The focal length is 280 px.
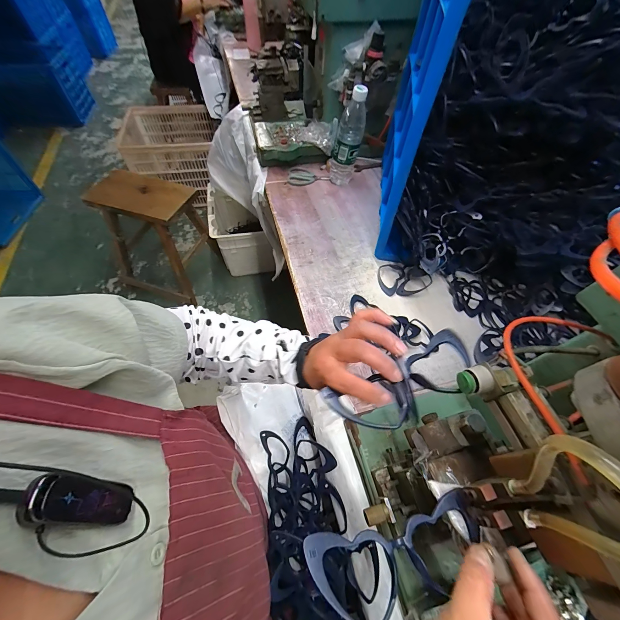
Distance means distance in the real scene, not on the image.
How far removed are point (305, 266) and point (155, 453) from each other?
1.564ft

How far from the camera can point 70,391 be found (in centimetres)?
18.9

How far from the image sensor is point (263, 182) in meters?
0.81

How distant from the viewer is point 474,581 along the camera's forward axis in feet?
0.63

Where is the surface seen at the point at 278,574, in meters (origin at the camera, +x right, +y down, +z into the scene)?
(-0.044, 0.365, 0.382)

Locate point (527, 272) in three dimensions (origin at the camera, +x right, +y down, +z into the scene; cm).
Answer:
(44.2, -7.7, 56.3)

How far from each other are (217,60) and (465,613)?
2260 mm

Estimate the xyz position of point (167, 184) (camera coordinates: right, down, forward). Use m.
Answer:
(-0.578, -0.512, 1.126)

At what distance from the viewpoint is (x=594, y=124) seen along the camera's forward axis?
1.402 ft

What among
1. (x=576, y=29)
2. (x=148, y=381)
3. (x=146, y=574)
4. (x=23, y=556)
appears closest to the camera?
(x=23, y=556)

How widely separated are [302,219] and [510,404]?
24.20 inches

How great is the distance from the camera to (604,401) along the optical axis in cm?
14.6

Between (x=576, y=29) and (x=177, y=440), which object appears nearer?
(x=177, y=440)

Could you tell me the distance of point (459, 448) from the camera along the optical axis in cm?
27.2

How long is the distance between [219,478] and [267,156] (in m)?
0.78

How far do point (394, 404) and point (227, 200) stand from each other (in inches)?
56.88

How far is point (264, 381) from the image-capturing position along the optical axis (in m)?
0.38

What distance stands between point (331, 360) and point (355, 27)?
79.1cm

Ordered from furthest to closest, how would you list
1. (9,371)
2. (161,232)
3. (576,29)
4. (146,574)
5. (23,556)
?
(161,232), (576,29), (146,574), (9,371), (23,556)

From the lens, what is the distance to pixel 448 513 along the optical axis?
24.1 centimetres

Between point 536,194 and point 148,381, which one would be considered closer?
point 148,381

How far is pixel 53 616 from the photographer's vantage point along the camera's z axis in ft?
0.48
